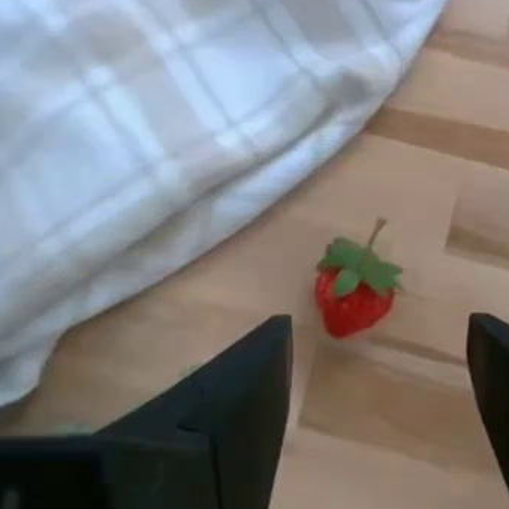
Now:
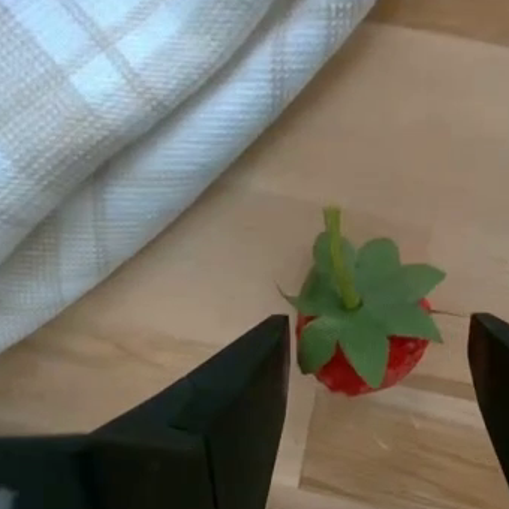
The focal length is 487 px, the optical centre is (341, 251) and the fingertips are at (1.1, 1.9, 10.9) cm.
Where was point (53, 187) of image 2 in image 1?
[195, 189]
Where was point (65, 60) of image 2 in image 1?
[214, 130]
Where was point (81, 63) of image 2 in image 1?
[223, 132]
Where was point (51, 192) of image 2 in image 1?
[193, 192]
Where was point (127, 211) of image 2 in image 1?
[225, 214]
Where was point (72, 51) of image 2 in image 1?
[218, 126]
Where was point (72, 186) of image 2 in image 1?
[203, 192]
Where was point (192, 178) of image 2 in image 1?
[264, 199]
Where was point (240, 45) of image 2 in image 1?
[301, 133]
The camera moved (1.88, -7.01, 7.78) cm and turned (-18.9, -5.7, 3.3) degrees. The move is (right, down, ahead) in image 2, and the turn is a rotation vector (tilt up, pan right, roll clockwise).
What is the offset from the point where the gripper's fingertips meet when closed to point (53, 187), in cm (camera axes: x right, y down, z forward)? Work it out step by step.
Match in image 1: (195, 189)
Lens distortion: small
Without the rotation = (195, 189) rotated by (18.9, 5.7, -3.3) degrees = (227, 24)
Parallax in x = 227 - 53 = 174 px
Pixels from centre = 227 - 341 = -114 px
Depth = (focal length × move right - pixels from centre × move ahead) / parallax = (487 × 1.88 - (-114) × 7.78) / 174 = (915.56 - (-886.92)) / 174 = 1802.48 / 174 = 10.4 cm
Right of the camera = (x - centre x) × depth / focal length = (53 - 341) × 10.4 / 487 = -6.2 cm
Down from the camera = (y - centre y) × depth / focal length = (187 - 251) × 10.4 / 487 = -1.4 cm
Offset = (right, down, depth) - fingertips = (-6.2, -1.4, 10.4) - (1.1, 1.9, 10.9) = (-7.3, -3.3, -0.5) cm
Between the fingers? no
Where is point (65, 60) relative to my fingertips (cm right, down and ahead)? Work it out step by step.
Match in image 1: (214, 130)
Lens distortion: small
Without the rotation = (214, 130) rotated by (18.9, 5.7, -3.3) degrees = (237, -50)
Parallax in x = 237 - 65 = 172 px
Pixels from centre = 237 - 341 = -104 px
Depth = (focal length × move right - pixels from centre × move ahead) / parallax = (487 × 1.88 - (-104) × 7.78) / 172 = (915.56 - (-809.12)) / 172 = 1724.68 / 172 = 10.0 cm
Right of the camera = (x - centre x) × depth / focal length = (65 - 341) × 10.0 / 487 = -5.7 cm
Down from the camera = (y - centre y) × depth / focal length = (60 - 251) × 10.0 / 487 = -3.9 cm
Offset = (right, down, depth) - fingertips = (-5.7, -3.9, 10.0) - (1.1, 1.9, 10.9) = (-6.8, -5.8, -0.9) cm
Between the fingers? no
